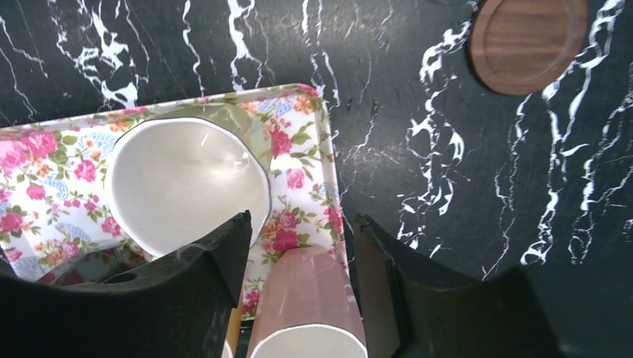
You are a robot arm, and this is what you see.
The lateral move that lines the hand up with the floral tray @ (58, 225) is 224 mm to the left.
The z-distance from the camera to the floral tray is 289 mm.
